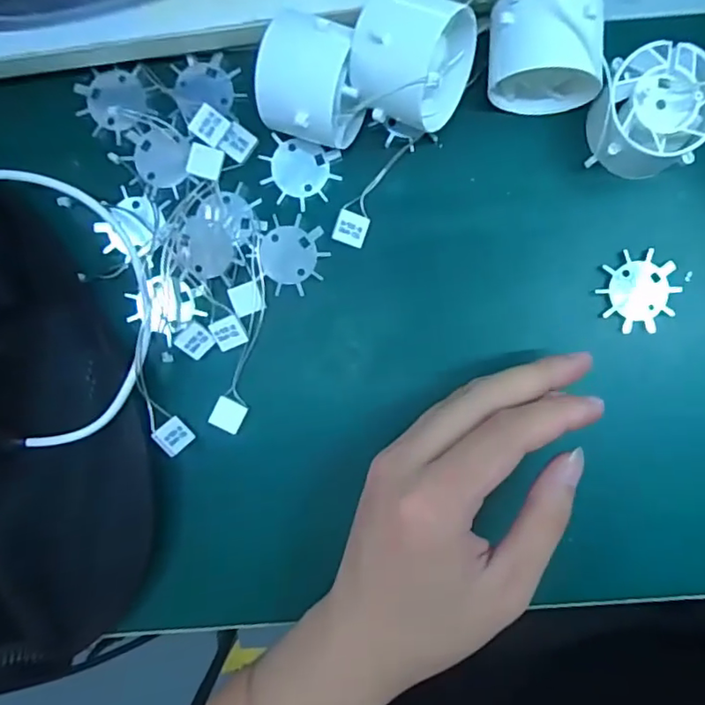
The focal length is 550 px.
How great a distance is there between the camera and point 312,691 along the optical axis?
23.9cm

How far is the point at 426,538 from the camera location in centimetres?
20.0

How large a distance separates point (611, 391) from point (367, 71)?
0.636 ft

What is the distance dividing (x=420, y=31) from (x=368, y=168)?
0.072 metres

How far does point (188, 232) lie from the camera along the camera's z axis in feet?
0.944

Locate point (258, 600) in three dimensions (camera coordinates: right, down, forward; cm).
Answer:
(-5.2, 13.9, 31.4)

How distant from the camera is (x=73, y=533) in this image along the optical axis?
0.299 m

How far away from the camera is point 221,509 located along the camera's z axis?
1.002 ft

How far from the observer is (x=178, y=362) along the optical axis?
29.7 cm

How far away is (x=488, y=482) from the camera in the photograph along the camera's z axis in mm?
204

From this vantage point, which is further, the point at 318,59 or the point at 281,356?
the point at 281,356

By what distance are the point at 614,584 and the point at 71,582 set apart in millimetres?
280

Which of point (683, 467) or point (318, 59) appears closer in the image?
point (318, 59)

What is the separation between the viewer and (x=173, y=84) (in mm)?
287

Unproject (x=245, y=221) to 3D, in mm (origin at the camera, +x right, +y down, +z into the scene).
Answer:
(-52, -66, 286)

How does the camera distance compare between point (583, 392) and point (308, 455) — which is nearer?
point (583, 392)

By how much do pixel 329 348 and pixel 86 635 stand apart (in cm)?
19.1

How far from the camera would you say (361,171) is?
11.11 inches

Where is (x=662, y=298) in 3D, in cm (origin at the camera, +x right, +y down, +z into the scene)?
(15.5, -2.7, 26.3)

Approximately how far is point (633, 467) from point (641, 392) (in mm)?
40

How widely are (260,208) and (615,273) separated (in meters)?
0.181
